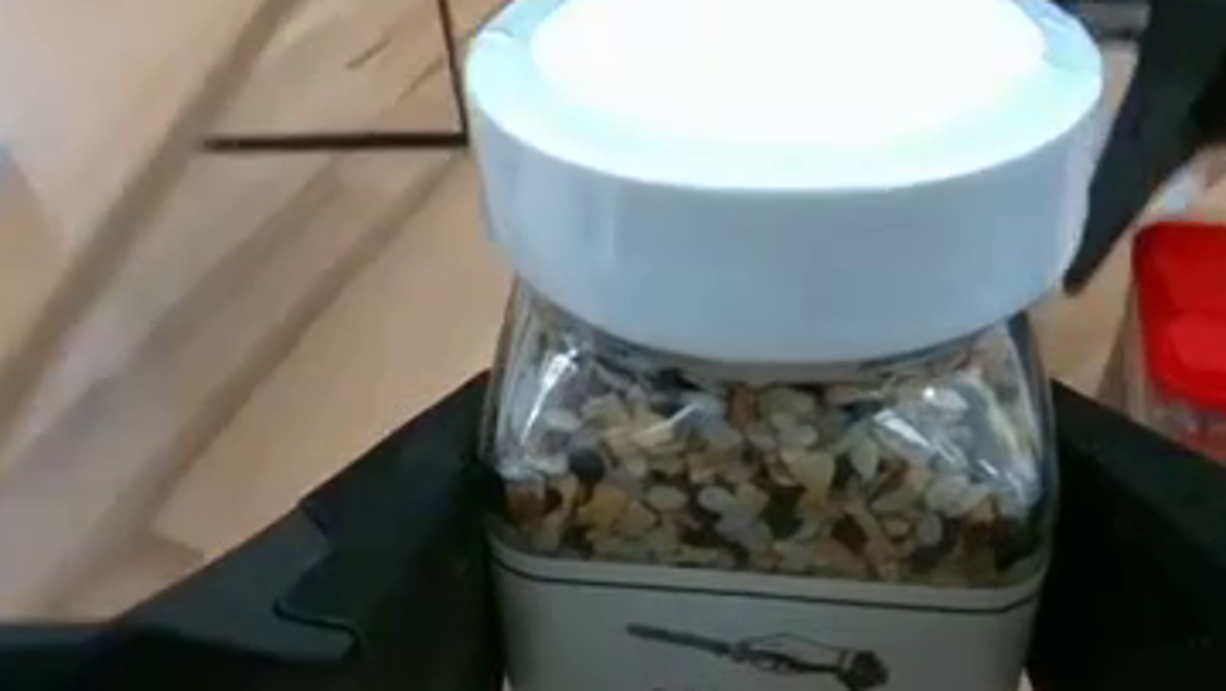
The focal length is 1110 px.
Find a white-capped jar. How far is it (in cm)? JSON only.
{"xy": [784, 124], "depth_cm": 7.2}
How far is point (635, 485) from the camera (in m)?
0.080
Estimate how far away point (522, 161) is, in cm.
7.4
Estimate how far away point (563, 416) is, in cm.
8.1
